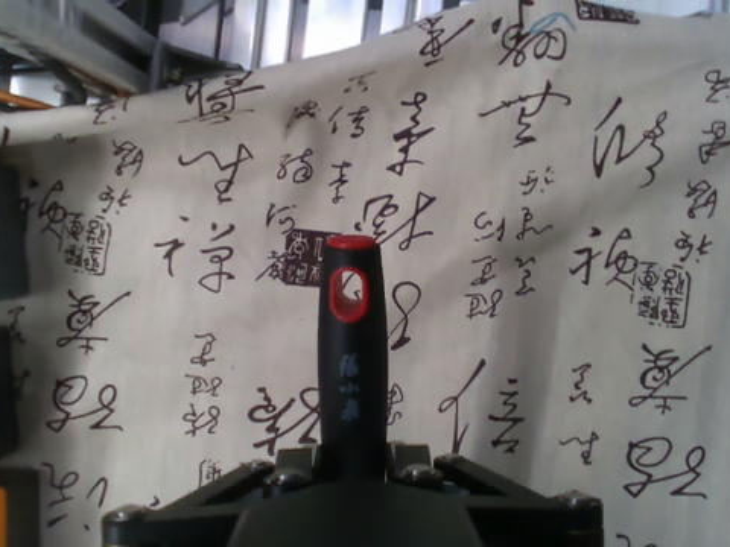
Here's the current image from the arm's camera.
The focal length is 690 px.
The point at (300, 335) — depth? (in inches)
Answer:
14.3 in
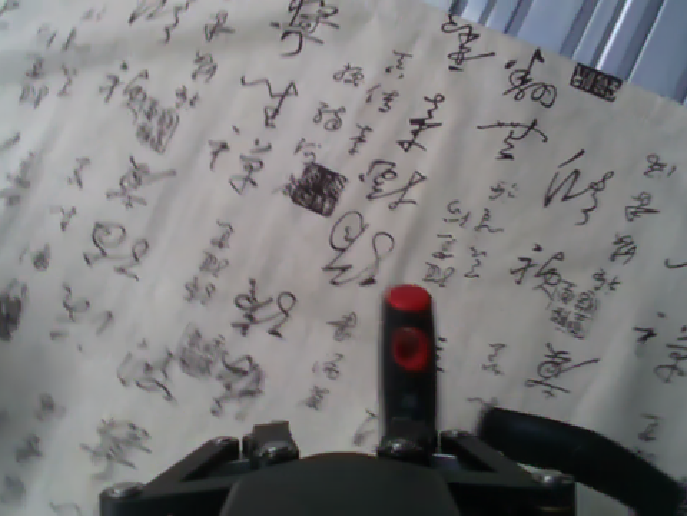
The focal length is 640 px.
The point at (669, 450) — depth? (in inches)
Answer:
16.3 in
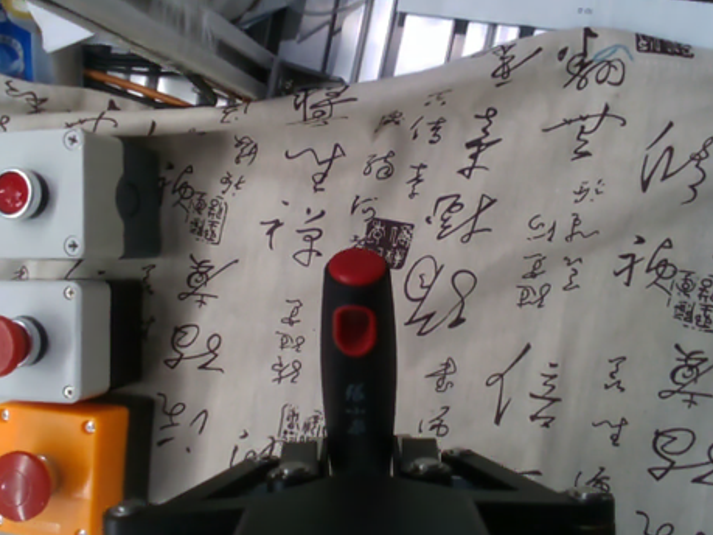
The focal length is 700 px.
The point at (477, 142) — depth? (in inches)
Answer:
16.7 in
